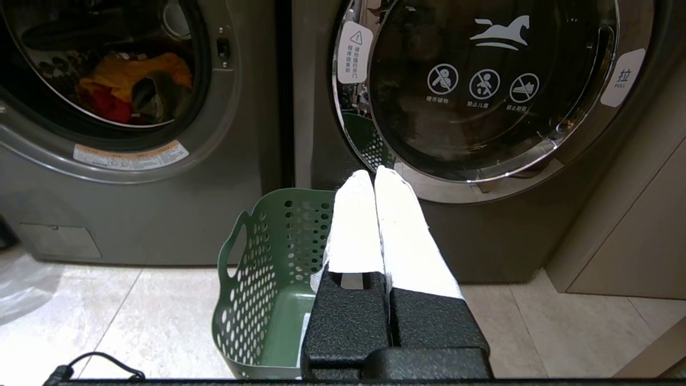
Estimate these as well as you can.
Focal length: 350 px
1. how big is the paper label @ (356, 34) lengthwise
3.6 inches
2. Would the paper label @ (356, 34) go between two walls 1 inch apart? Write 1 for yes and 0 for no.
0
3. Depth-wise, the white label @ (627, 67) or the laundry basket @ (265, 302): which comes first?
the white label
